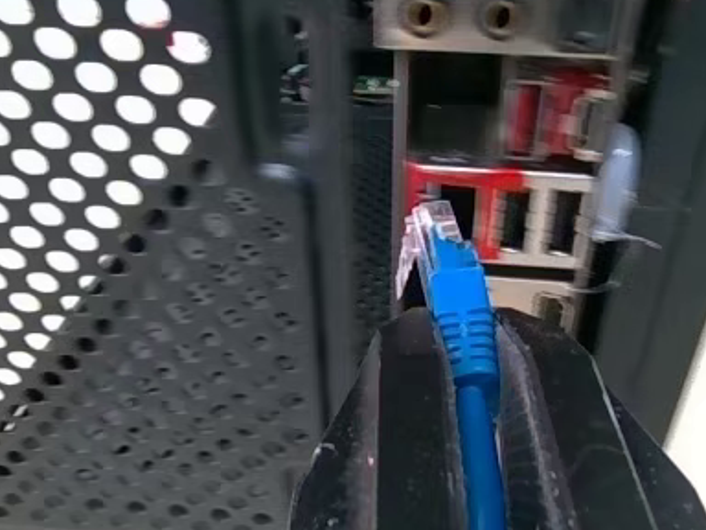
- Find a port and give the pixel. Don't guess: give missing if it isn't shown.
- <460, 203>
